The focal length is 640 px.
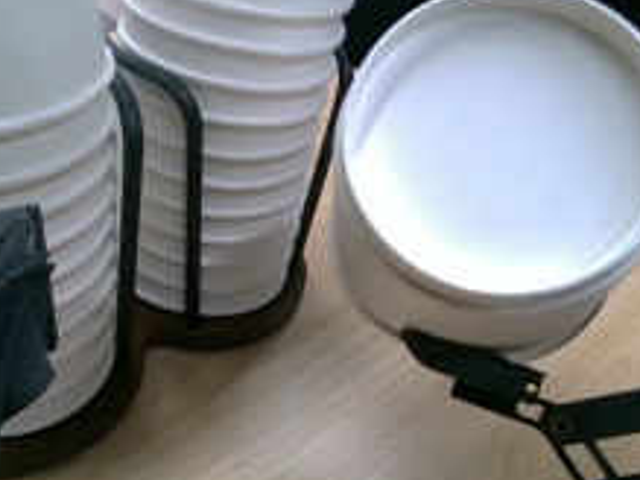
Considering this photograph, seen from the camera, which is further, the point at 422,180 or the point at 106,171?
the point at 106,171

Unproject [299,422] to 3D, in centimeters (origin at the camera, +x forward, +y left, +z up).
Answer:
(27.2, 0.9, -7.7)

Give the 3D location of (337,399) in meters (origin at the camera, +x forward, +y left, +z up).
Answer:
(0.286, -0.007, -0.071)

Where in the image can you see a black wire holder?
(156, 162)

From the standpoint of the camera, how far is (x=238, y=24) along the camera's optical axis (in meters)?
0.210

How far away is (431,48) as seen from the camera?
0.126m

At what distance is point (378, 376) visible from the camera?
0.300 m

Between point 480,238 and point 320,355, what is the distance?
193 mm

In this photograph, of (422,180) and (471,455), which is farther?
(471,455)

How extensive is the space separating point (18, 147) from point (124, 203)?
0.057 m

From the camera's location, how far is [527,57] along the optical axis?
0.125 meters

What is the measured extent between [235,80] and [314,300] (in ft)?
0.473

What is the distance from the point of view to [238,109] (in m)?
0.229

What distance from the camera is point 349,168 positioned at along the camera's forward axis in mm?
121

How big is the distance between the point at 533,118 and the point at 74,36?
4.69 inches

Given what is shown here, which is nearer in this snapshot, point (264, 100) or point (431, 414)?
point (264, 100)

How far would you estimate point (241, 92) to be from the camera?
22.3 cm

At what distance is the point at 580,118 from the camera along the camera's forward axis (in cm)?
12.3
